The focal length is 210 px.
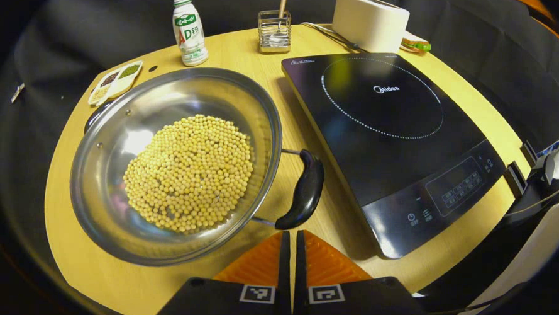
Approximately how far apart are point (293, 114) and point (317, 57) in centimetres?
12.8

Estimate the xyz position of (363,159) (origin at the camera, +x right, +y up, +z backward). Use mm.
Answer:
(82, -4, -183)

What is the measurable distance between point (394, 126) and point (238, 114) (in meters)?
0.19

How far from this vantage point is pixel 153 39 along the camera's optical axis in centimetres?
50.0

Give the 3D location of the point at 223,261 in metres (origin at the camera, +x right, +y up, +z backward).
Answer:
(-0.060, -0.127, -0.182)

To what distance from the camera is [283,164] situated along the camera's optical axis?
0.25 m

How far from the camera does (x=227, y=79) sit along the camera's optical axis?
0.24 m

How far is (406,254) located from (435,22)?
1.21 metres

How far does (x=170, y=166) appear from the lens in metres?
0.23

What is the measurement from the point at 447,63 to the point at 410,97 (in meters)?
0.91

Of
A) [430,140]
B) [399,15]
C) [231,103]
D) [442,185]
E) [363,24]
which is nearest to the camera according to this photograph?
[442,185]

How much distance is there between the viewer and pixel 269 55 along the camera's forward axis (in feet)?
1.38

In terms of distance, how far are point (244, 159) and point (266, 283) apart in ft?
0.55

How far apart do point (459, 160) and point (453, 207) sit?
0.244ft

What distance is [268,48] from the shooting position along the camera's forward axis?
40.4 cm

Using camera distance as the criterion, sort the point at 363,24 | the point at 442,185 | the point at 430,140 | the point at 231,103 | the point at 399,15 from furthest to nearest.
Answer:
the point at 363,24, the point at 399,15, the point at 231,103, the point at 430,140, the point at 442,185

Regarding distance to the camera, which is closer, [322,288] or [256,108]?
[322,288]

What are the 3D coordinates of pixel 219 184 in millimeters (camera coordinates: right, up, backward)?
(-65, -35, -212)

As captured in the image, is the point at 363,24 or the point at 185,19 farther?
the point at 363,24

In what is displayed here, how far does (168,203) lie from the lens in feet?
0.65

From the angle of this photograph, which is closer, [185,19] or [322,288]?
[322,288]

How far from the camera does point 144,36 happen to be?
0.47m

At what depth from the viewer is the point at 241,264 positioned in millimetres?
96
